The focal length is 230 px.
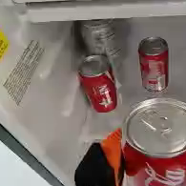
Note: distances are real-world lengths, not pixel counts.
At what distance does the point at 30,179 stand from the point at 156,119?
77.5cm

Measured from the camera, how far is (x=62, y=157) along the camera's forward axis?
0.367 m

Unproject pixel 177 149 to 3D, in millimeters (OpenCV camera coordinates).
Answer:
(54, 37, 141)

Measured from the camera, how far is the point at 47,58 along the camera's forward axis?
1.090 ft

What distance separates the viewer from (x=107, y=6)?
24.7 cm

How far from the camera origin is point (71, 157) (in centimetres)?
39.6

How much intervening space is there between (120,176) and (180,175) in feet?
0.141

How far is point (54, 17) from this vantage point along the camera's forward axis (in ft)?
0.883

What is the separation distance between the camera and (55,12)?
26.4 cm

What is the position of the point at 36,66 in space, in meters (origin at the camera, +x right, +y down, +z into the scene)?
(-0.064, -0.032, 0.308)

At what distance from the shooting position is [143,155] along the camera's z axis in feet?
0.478

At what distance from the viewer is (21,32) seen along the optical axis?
0.922ft

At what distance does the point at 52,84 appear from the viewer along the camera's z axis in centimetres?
34.6

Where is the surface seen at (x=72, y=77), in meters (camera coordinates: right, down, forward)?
(-0.032, -0.025, 0.408)
